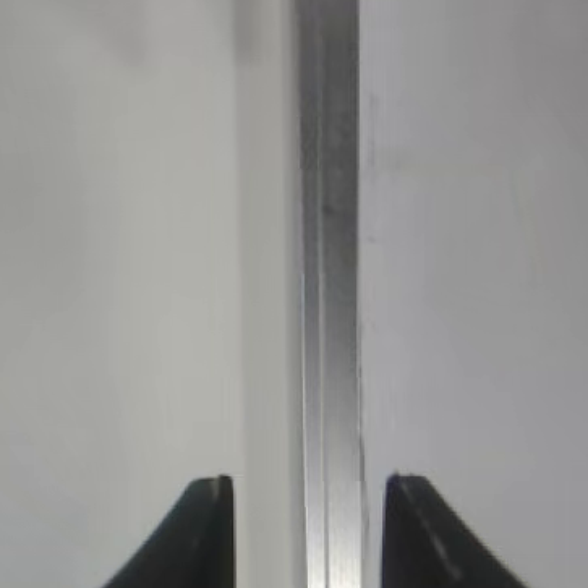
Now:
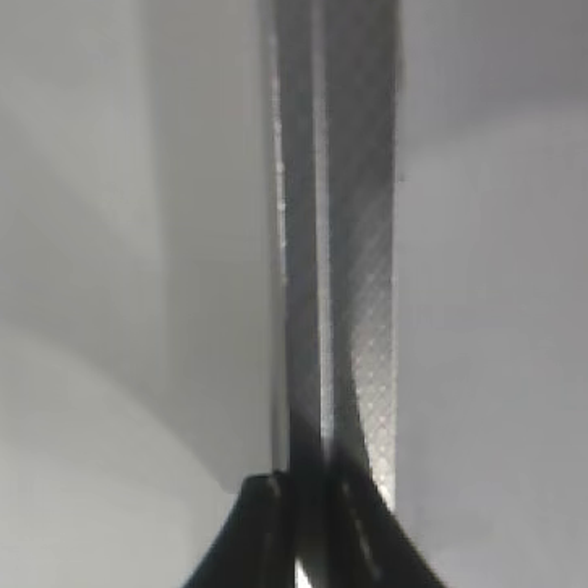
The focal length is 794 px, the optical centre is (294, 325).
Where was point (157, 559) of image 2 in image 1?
[208, 244]
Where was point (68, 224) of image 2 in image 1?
[172, 15]
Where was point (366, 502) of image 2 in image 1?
on the gripper
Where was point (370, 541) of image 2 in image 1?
on the gripper
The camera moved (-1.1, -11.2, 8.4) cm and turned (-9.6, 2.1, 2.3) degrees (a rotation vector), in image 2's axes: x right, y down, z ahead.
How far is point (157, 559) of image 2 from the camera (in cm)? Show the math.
Same point in image 1: (208, 244)
Lens distortion: small
Corrected for the turn = (208, 244) rotated by (9.6, -2.1, -2.3) degrees = (169, 110)
Shift in y = 110 - 559 = -449 px
Pixels from centre = 110 - 325 = -215 px
Depth = (focal length * move down - pixels from centre * move ahead) / shift = (794 * (-11.2) - (-215) * 8.4) / (-449) = (-8892.8 - (-1806)) / (-449) = -7086.8 / (-449) = 15.8 cm
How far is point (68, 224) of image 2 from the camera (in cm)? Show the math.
Same point in image 1: (172, 15)
Lens distortion: small
Corrected for the turn = (172, 15) rotated by (9.6, -2.1, -2.3) degrees = (114, -147)
Shift in y = -147 - 224 = -371 px
Pixels from centre = -147 - 325 = -472 px
Depth = (focal length * move down - pixels from centre * move ahead) / shift = (794 * (-11.2) - (-472) * 8.4) / (-371) = (-8892.8 - (-3964.8)) / (-371) = -4928 / (-371) = 13.3 cm
